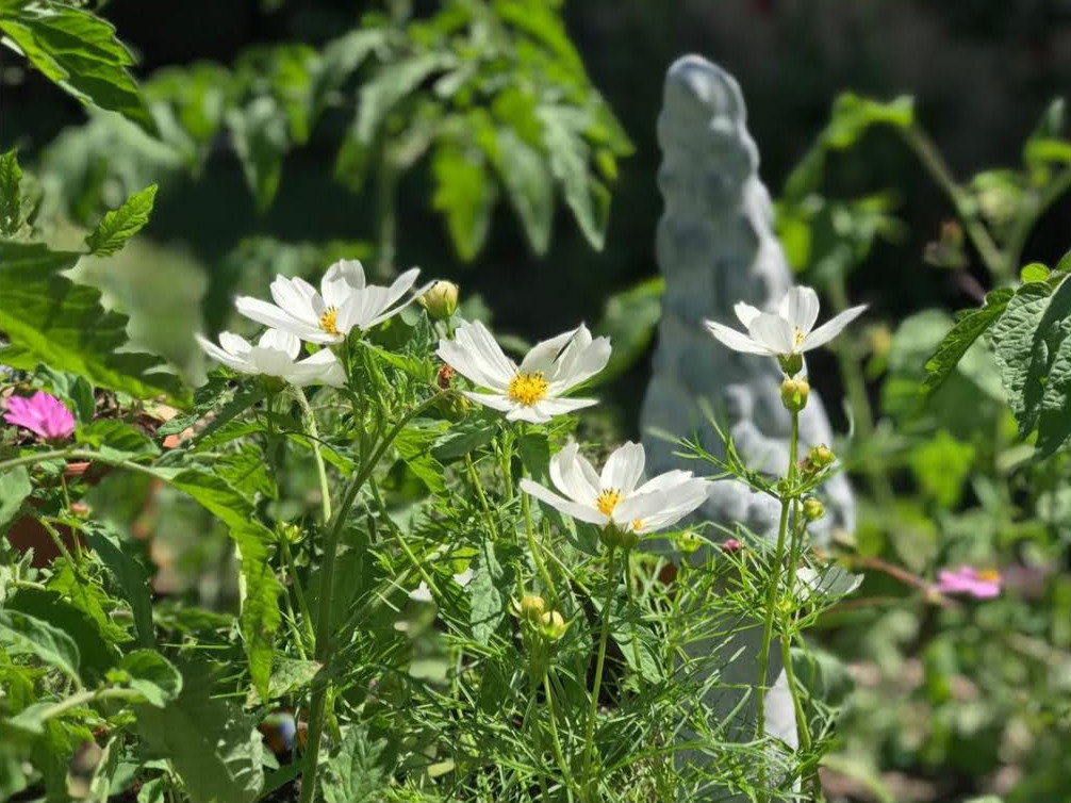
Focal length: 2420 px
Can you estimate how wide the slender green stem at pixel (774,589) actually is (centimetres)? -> Approx. 0.2 centimetres.
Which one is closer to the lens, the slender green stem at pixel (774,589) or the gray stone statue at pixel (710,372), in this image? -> The slender green stem.
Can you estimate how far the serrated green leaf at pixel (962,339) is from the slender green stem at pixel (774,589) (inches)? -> Approx. 4.9 inches.
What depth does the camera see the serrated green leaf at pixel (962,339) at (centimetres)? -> Approx. 91.6 centimetres.
